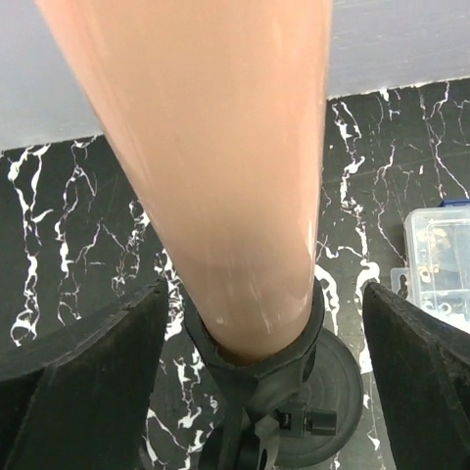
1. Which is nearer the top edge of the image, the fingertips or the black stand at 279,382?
The fingertips.
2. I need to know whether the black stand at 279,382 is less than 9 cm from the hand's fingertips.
Yes.
